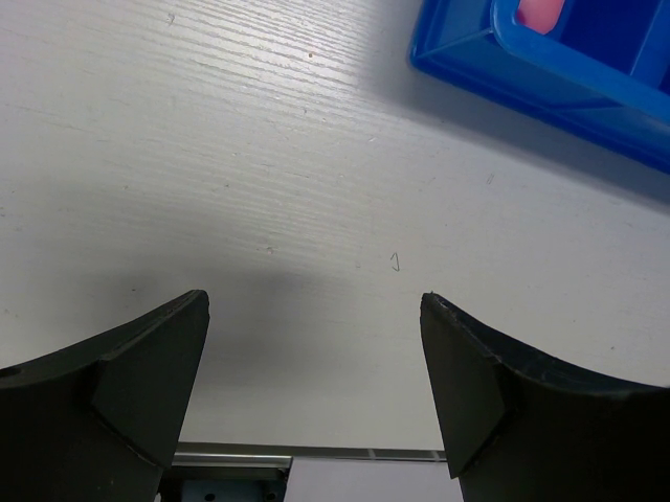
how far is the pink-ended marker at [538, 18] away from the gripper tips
6.6 inches.
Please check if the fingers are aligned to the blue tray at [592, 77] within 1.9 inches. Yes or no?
No.
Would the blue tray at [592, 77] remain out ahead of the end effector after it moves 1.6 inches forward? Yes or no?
Yes.
